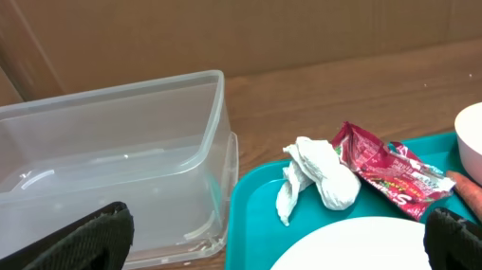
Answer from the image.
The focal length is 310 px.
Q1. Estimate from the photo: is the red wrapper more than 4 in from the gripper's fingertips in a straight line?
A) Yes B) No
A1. A

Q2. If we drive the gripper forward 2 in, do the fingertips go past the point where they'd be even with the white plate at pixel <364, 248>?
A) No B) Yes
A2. A

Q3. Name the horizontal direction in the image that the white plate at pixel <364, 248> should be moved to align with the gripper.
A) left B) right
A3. A

